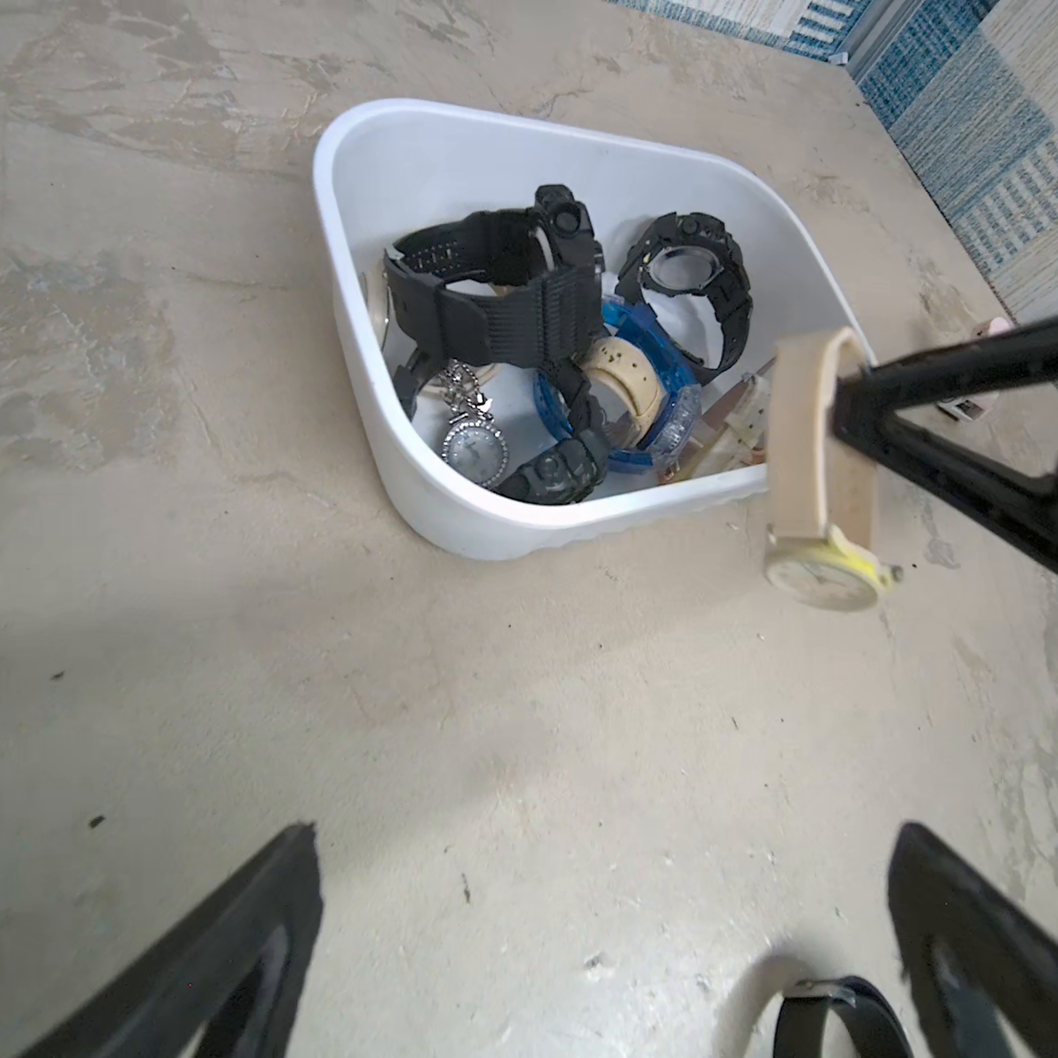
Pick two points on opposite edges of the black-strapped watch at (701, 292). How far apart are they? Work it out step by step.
Actual span ≈ 7.5 cm
Edges: (644, 231), (746, 340)
Apparent span = sqrt((746 - 644)^2 + (340 - 231)^2) = 149 px
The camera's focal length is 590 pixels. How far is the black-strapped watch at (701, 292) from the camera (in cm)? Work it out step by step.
Depth = focal length * actual span / apparent span = 590 * 7.5 / 149 = 29.7 cm
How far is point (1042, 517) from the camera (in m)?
0.15
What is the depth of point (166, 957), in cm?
6.8
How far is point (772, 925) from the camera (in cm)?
22.3
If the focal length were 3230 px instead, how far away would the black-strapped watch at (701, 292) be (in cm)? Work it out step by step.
Depth = focal length * actual span / apparent span = 3230 * 7.5 / 149 = 162.6 cm
